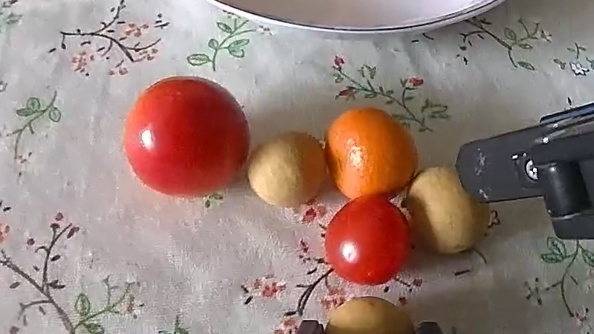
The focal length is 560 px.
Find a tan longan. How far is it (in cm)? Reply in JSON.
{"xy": [288, 168], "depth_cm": 17.7}
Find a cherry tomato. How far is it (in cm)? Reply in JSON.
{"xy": [368, 239], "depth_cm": 16.2}
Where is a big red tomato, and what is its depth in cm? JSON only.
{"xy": [186, 136], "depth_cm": 16.5}
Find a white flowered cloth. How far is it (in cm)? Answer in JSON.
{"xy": [4, 168], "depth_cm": 18.7}
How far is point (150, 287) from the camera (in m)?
0.173
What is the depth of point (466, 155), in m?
0.162
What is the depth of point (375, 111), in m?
0.185
